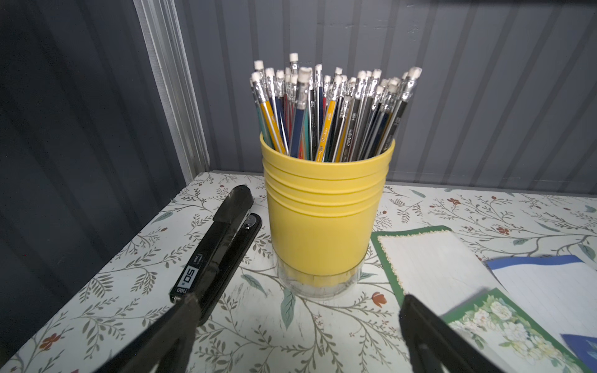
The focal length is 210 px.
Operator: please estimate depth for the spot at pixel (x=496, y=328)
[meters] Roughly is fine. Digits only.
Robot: 0.20
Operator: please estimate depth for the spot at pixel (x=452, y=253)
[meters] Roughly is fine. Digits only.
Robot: 0.27
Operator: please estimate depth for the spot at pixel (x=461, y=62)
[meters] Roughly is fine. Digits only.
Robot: 0.34
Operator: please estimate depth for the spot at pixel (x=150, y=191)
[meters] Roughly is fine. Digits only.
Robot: 0.35
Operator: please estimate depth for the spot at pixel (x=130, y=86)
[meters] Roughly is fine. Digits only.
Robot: 0.31
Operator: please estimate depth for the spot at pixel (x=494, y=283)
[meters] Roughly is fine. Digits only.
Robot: 0.24
